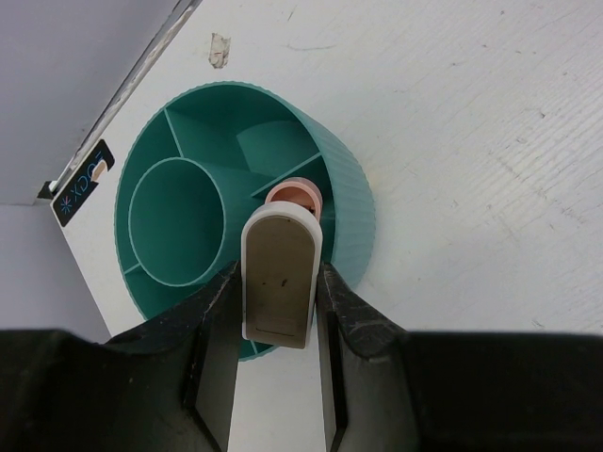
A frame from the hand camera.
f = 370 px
(1) my fingertips and the round teal organizer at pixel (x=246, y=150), less than 10 inches apart? (yes/no)
Solution: yes
